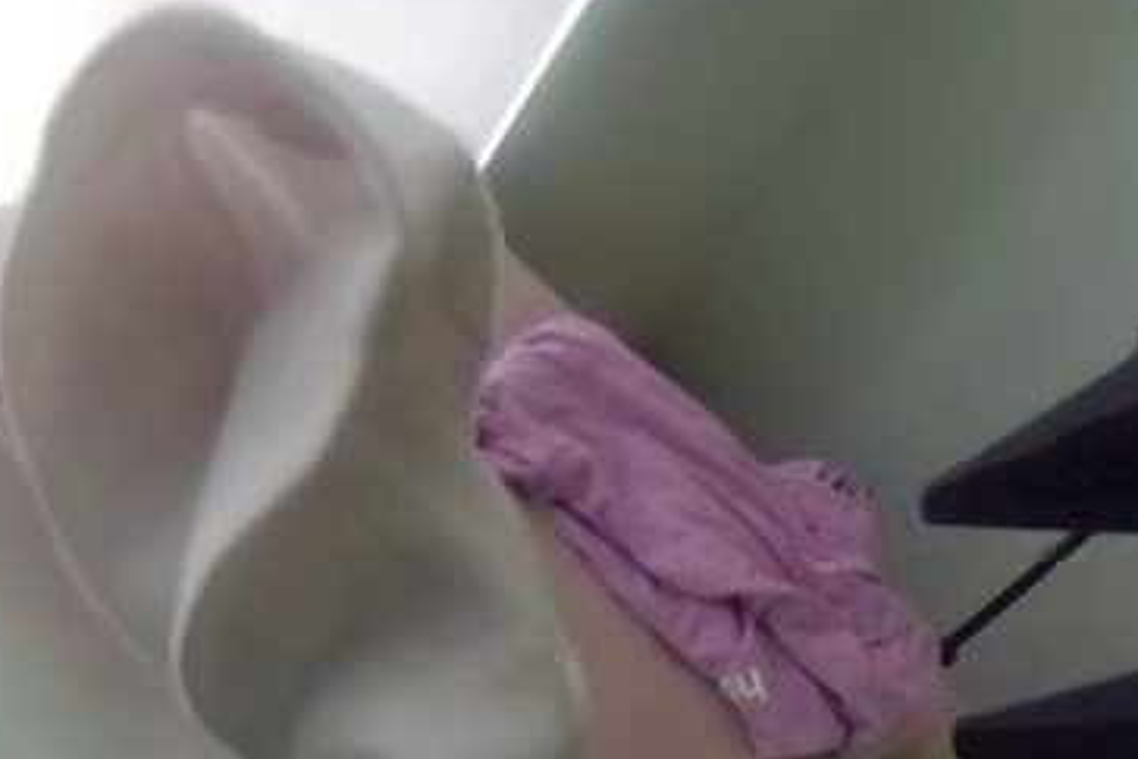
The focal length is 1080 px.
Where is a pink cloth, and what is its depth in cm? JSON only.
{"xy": [728, 544], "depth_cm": 53.3}
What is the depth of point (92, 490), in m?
0.102
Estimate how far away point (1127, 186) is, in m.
1.400
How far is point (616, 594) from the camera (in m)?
0.522
